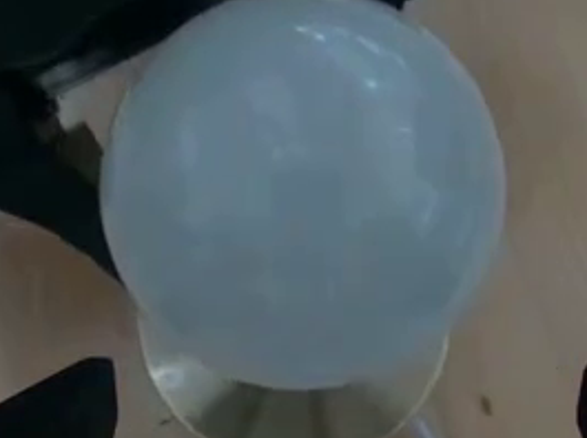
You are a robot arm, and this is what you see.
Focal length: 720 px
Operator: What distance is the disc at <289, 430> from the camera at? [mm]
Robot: 225 millimeters
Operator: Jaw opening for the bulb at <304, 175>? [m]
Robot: 0.058 meters
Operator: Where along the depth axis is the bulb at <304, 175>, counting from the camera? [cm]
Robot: 9.8 centimeters
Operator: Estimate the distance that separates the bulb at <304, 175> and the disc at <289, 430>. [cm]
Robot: 14.2 centimeters
